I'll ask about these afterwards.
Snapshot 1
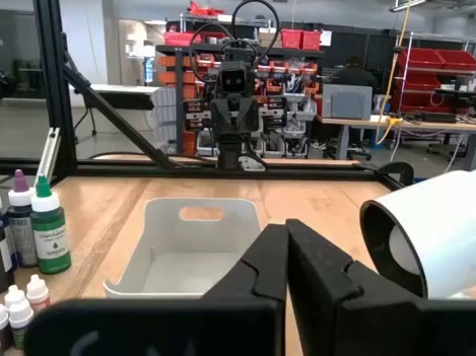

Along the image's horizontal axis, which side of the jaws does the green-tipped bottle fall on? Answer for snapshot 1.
Left.
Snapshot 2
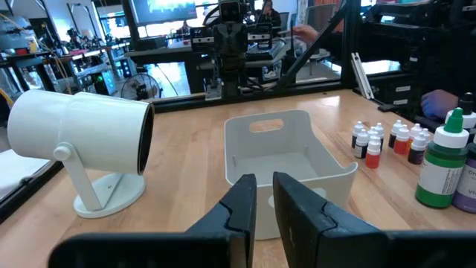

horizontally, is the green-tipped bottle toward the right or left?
Right.
